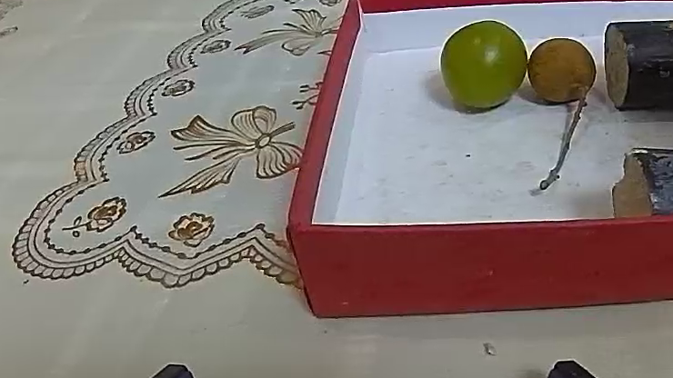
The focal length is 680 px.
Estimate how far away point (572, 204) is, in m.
0.216
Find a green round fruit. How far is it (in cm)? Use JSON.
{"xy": [481, 61], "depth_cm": 25.5}
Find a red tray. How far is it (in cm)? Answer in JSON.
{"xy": [537, 262], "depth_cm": 16.9}
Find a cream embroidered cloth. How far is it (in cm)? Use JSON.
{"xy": [42, 204], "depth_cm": 26.5}
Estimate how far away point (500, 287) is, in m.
0.177
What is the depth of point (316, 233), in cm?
17.3
